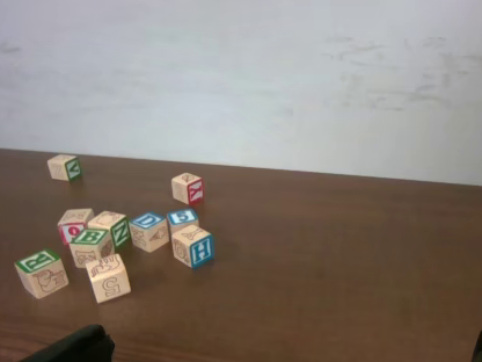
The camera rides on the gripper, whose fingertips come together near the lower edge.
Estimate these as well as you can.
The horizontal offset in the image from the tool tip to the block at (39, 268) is 23.1 centimeters left.
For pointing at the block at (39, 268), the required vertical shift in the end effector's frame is down.
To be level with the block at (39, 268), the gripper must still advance 21.5 centimeters.
